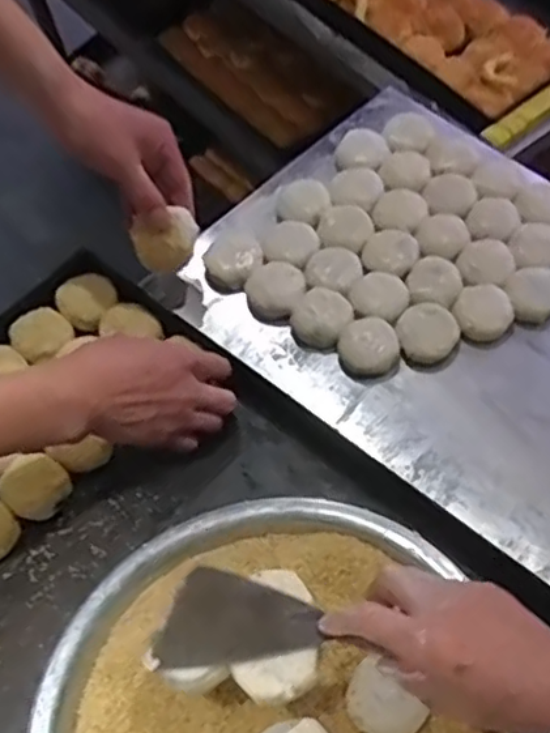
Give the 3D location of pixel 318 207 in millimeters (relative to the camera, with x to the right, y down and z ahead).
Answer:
(52, -161, 867)

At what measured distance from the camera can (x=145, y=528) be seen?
68.7cm

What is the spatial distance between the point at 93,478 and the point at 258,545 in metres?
0.207

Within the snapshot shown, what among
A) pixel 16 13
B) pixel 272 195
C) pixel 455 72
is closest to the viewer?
pixel 16 13

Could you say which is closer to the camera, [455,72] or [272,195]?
[272,195]

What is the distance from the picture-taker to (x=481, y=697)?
1.271ft

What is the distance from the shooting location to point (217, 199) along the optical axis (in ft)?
6.429

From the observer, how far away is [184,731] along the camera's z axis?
515mm

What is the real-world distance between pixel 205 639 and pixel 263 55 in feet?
4.374

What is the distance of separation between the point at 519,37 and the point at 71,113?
599mm

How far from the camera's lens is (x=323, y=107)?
151.0 centimetres

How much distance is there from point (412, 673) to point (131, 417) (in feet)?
1.024

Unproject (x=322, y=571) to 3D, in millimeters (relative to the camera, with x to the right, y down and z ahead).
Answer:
(36, 157, 558)

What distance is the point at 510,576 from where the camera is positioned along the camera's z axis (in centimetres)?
59.0

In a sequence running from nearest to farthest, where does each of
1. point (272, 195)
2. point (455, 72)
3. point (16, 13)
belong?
point (16, 13) → point (272, 195) → point (455, 72)

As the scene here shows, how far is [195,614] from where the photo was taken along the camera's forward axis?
49.9 centimetres

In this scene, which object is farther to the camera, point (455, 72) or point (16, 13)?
point (455, 72)

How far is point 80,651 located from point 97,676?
0.075ft

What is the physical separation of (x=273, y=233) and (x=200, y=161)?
1.152m

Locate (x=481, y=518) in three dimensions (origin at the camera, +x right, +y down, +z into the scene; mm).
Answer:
(187, 139, 659)

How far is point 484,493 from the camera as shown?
2.204 feet

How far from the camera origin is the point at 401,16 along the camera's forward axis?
3.592ft
